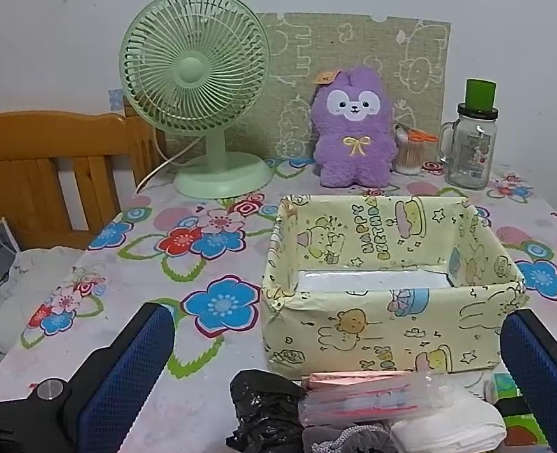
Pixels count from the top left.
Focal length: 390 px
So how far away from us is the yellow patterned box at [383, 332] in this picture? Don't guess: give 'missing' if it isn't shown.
~10.5 in.
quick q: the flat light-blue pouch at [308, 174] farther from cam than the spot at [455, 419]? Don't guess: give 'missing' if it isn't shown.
missing
